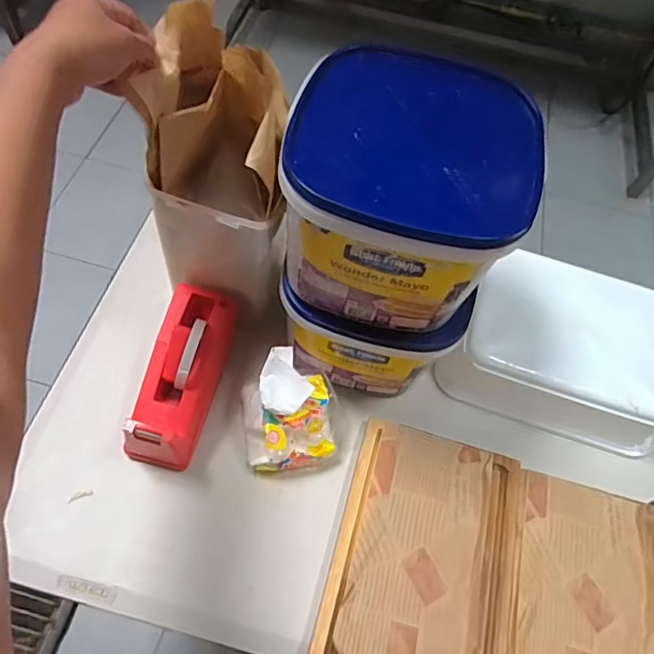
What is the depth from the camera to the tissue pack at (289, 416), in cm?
61.8
